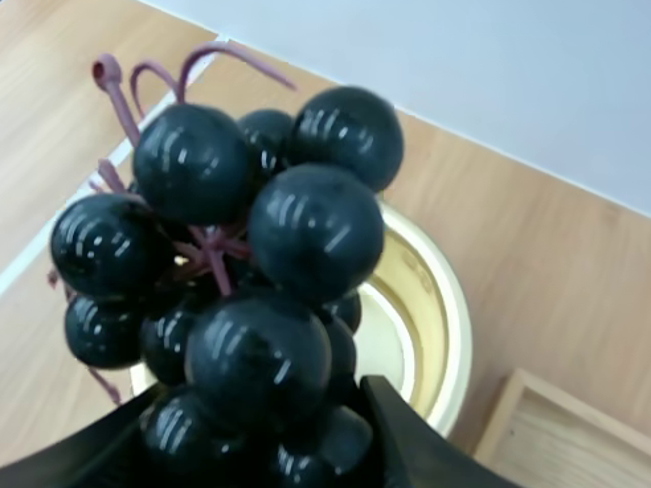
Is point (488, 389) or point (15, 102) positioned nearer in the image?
point (488, 389)

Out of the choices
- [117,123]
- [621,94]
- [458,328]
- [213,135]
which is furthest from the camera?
[117,123]

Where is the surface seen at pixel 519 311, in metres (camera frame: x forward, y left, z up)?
(0.318, -0.122, -0.042)

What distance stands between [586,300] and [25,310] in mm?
365

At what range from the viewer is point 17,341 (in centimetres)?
33.2

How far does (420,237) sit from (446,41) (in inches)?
5.31

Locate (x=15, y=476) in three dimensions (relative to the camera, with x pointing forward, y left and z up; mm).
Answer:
(68, 41, -31)

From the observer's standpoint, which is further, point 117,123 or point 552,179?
point 117,123

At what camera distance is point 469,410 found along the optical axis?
29.2cm

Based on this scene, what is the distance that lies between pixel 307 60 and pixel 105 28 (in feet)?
0.641

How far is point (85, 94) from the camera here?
42.9cm

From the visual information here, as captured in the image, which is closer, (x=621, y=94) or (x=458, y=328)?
(x=458, y=328)

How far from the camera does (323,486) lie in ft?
0.271

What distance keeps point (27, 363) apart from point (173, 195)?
29.9 centimetres

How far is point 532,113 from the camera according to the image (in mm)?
326

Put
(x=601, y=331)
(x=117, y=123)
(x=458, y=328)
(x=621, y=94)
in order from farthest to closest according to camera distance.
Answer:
(x=117, y=123), (x=601, y=331), (x=621, y=94), (x=458, y=328)

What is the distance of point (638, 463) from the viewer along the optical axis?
0.866ft

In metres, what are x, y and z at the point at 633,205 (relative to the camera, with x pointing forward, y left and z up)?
(0.343, -0.209, 0.026)

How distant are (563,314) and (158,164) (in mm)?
293

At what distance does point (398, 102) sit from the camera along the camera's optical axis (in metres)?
0.392

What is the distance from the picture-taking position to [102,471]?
0.075 metres

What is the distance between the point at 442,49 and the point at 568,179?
128 mm

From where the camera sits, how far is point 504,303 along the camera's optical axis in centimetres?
32.1
